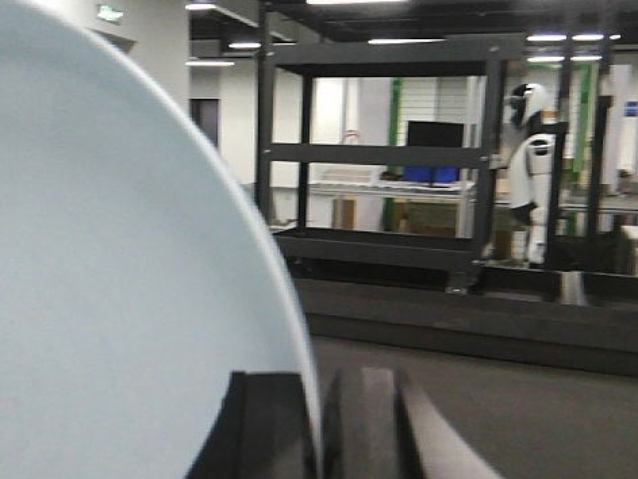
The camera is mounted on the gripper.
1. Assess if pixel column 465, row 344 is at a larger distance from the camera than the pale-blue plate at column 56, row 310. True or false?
true
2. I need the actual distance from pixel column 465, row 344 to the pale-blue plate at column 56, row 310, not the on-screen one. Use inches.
around 39.2 inches
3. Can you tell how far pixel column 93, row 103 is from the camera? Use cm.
around 14.1 centimetres
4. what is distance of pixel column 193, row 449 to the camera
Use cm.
around 14.2 centimetres
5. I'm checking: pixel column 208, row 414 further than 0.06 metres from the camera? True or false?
true
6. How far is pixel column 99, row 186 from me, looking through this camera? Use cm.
around 14.6 centimetres
